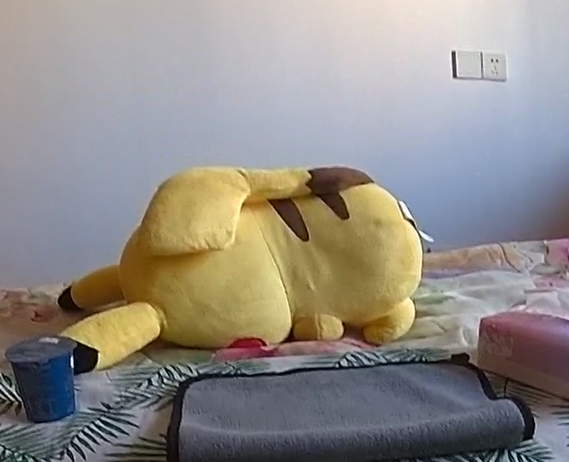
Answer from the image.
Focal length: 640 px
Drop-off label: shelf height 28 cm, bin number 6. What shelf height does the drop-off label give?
The label gives a shelf height of 28 cm.

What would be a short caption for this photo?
Plush toy lying on a bed

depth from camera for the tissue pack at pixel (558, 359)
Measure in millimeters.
~565 mm

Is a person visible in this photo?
No, there is no person in view.

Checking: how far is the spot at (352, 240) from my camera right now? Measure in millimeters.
~790 mm

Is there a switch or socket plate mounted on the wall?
Yes, there is.

